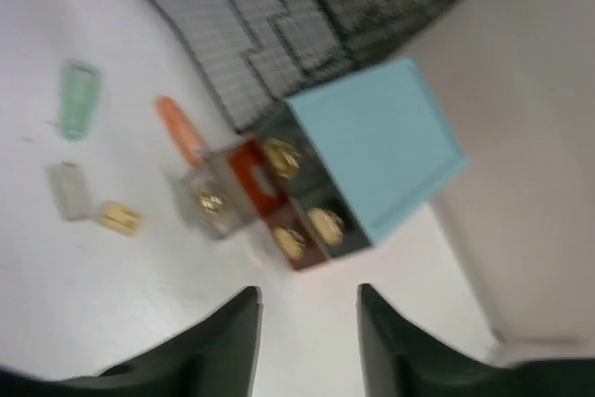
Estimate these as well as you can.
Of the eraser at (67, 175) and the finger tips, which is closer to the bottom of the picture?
The finger tips
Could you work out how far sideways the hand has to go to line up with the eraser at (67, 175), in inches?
Left by 9.4in
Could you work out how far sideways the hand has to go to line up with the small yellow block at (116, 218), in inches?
Left by 7.6in
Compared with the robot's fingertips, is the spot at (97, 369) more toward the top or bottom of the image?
Bottom
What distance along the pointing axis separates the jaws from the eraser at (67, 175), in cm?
About 21.1cm
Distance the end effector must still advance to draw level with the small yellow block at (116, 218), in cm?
About 18.4cm
